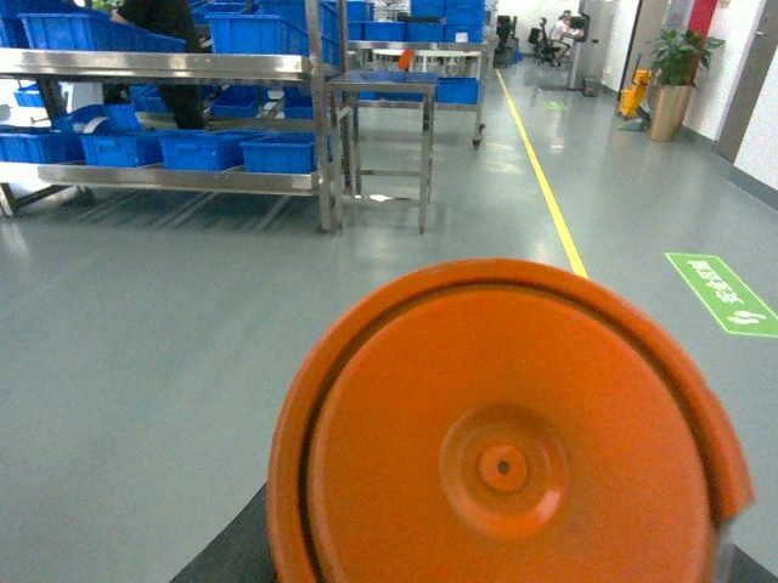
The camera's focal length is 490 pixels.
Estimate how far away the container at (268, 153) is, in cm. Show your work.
True size ≈ 34.8 cm
Endpoints: (244, 153), (314, 153)
Size in pixels = 314 − 244 = 70 px
Depth = focal length × true size / size in pixels = 490 × 34.8 / 70 = 243.6 cm
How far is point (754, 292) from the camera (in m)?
2.21
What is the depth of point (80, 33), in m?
2.20
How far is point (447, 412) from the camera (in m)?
0.07
